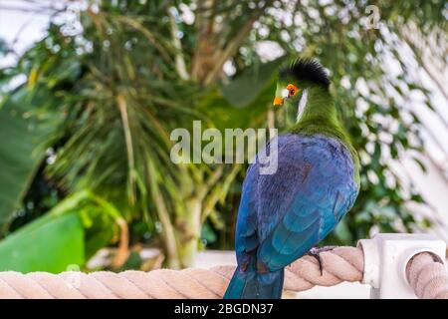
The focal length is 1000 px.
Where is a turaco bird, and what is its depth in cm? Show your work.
Location: (294, 184)
Edge pixels: (260, 298), (324, 69)
Apparent size = sqrt((324 - 260)**2 + (298 - 69)**2) = 238 px
True size ~ 25.0 cm
Depth = focal length * true size / apparent size = 1000 * 25.0 / 238 = 105.0 cm
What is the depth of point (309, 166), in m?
1.07
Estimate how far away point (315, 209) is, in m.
1.04
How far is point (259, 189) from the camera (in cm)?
105.8
